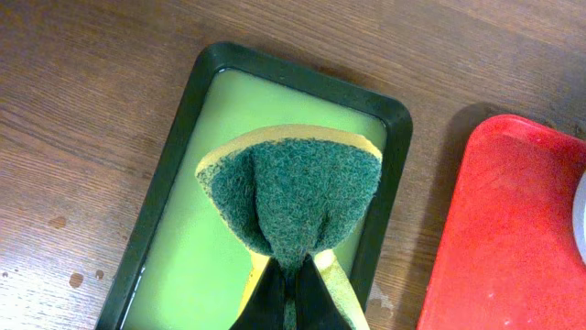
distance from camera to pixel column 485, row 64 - 315 mm.
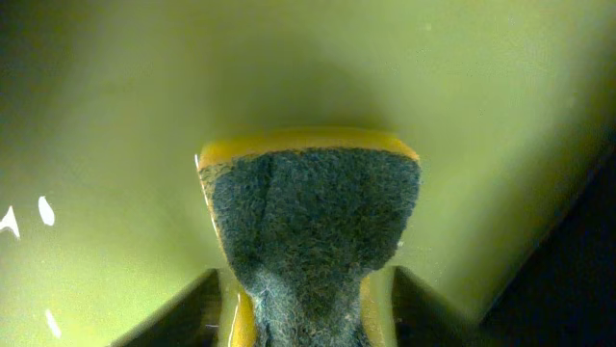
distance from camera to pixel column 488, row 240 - 113 mm.
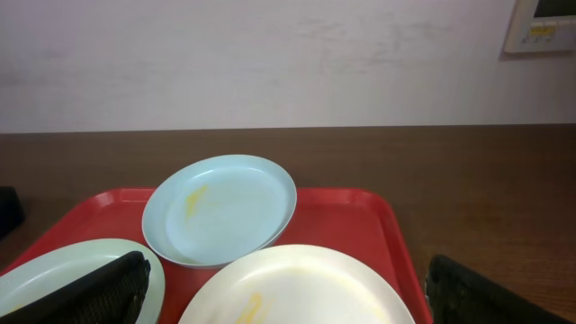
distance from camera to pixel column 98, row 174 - 503 mm.
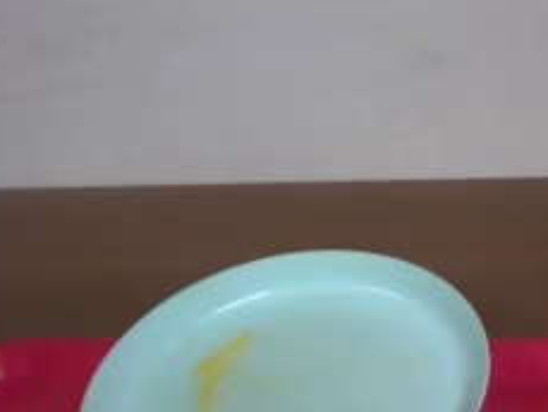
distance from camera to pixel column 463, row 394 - 346 mm.
